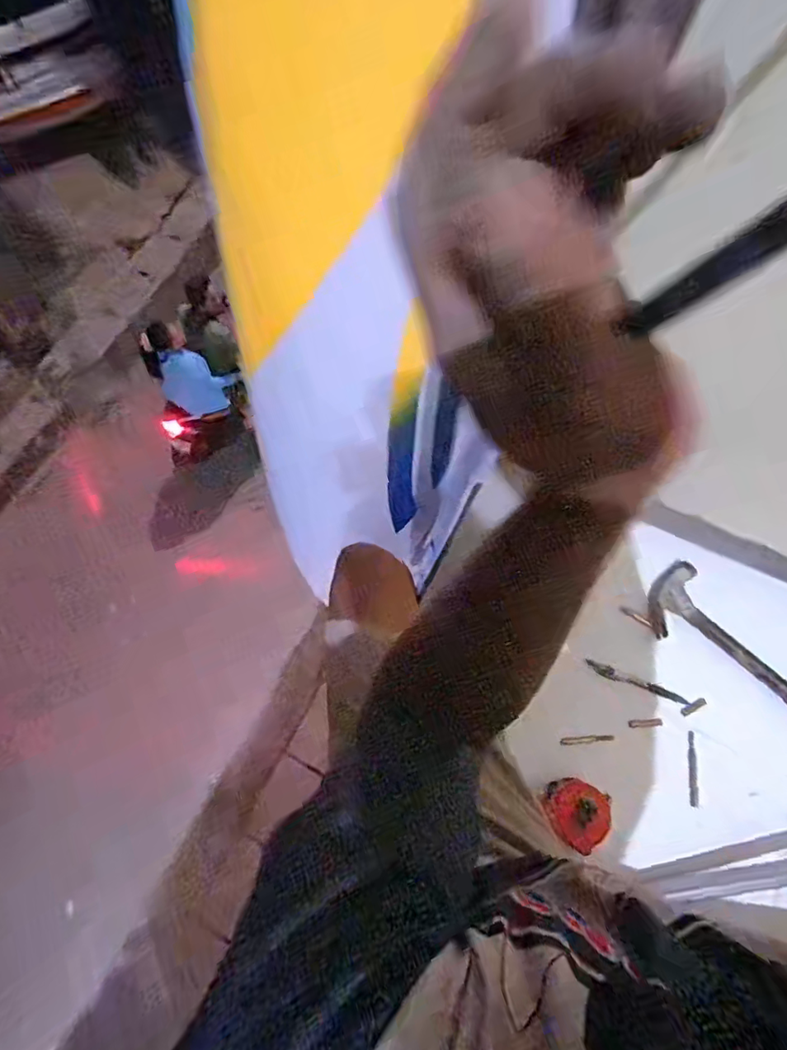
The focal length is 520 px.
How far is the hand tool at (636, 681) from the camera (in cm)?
70.5
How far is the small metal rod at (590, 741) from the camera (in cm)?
68.0
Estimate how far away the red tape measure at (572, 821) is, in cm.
62.7
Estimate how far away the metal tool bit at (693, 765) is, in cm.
66.5
